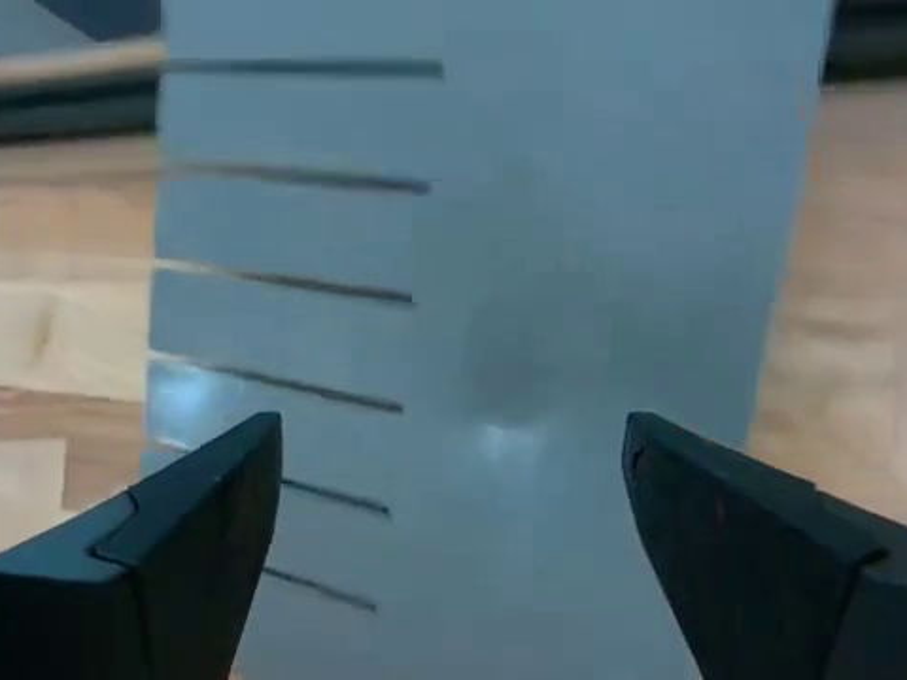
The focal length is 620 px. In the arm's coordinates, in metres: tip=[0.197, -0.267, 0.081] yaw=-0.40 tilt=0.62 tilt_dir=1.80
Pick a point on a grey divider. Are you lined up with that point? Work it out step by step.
Grey divider: pixel (280, 227)
Where the gripper would land if lowered straight down: (534, 431)
Offset right in the picture ≈ -0.075 m
Offset up in the picture ≈ 0.063 m
Picture right, in the arm's axes = (cos(yaw), sin(yaw)) = (cos(-0.40), sin(-0.40)) = (0.921, -0.389)
Picture up, in the arm's axes = (-sin(yaw), cos(yaw)) = (0.389, 0.921)
Move = offset right × picture right + offset up × picture up = -0.075 × (0.921, -0.389) + 0.063 × (0.389, 0.921) = (-0.045, 0.087) m
Goal = tip + move = (0.197, -0.267) + (-0.045, 0.087) = (0.152, -0.180) m
Distance to move = √((-0.045)² + 0.087²) = 0.098 m
Lined up (within 0.02 m)? 0.098 ≥ 0.02, so no
